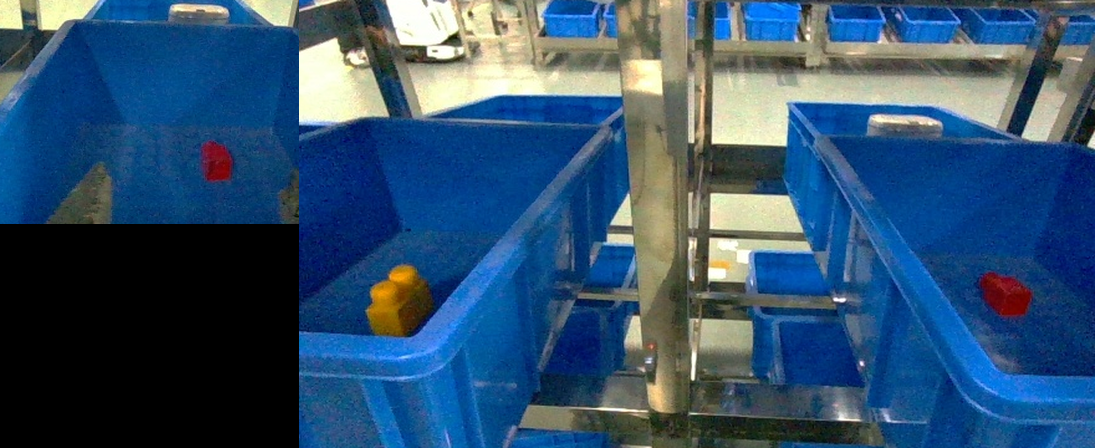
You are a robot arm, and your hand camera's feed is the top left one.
The red block at [214, 160] — how wide is it in reality? Report lengths in mm. 43 millimetres.
the depth at the red block at [214, 160]? Report lengths in mm. 583 millimetres.
